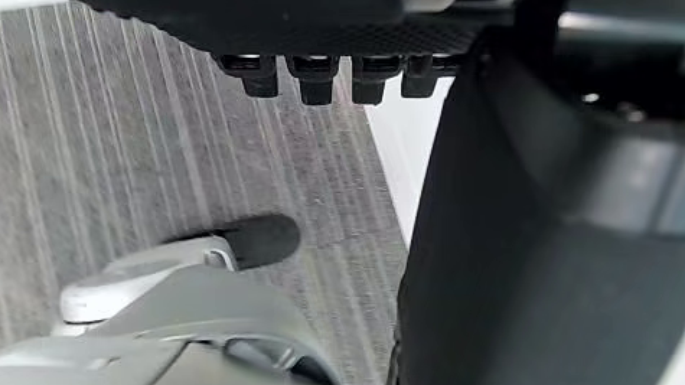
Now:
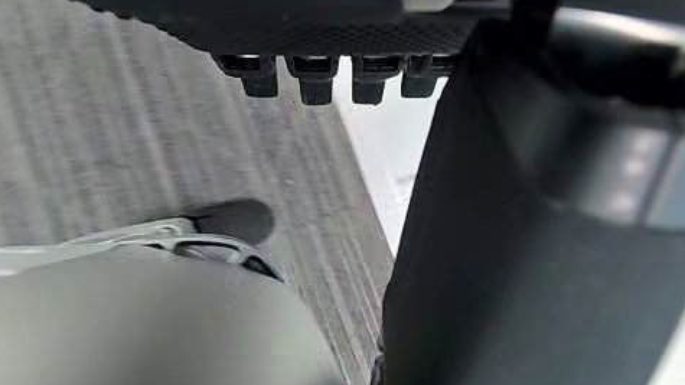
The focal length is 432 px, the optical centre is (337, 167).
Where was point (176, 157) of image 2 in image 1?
[210, 168]
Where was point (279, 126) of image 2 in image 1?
[311, 144]
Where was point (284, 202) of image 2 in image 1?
[311, 221]
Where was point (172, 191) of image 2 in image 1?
[204, 200]
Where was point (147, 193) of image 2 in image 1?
[180, 201]
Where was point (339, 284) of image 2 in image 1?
[361, 309]
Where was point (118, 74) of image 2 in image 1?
[164, 85]
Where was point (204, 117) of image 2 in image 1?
[240, 131]
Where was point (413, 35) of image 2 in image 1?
on the gripper
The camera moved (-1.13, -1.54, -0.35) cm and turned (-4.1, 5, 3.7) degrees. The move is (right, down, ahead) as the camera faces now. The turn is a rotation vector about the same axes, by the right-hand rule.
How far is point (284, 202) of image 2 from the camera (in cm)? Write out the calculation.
Same point in image 1: (311, 221)
Lens distortion: small
Corrected for the turn = (311, 221) rotated by (4.1, -5, -3.7) degrees = (276, 193)
Disparity in y = 193 - 202 = -9 px, too small to triangulate
Depth by eye ≈ 63.2 cm
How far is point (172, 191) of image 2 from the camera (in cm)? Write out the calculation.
Same point in image 1: (204, 200)
Lens distortion: small
Corrected for the turn = (204, 200) rotated by (4.1, -5, -3.7) degrees = (164, 180)
Disparity in y = 180 - 191 = -11 px
Pixels from centre = 180 - 167 = 13 px
Depth = (focal length · move down - pixels from centre · move ahead) / disparity = (432 · (-1.54) - 13 · (-0.35)) / (-11) = (-665.28 - (-4.55)) / (-11) = -660.73 / (-11) = 60.1 cm
